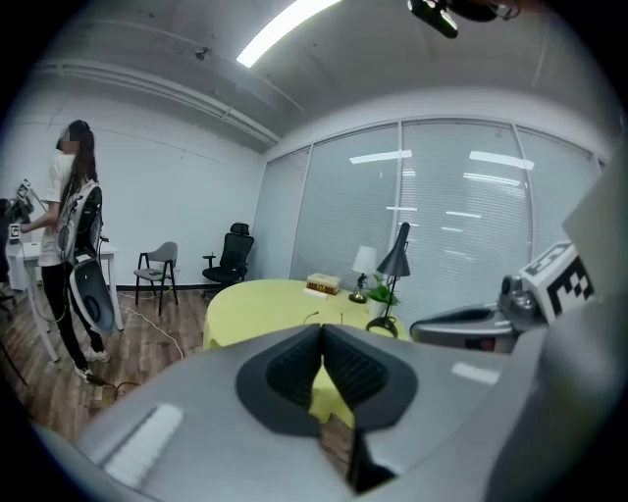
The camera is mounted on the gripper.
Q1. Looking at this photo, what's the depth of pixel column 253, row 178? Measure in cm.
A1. 249 cm

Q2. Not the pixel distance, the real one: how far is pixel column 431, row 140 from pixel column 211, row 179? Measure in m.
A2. 2.90 m

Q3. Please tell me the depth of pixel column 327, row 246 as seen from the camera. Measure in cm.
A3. 151 cm

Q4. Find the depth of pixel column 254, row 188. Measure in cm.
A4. 254 cm

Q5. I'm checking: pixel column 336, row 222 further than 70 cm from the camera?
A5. yes

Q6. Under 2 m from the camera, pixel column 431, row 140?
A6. yes

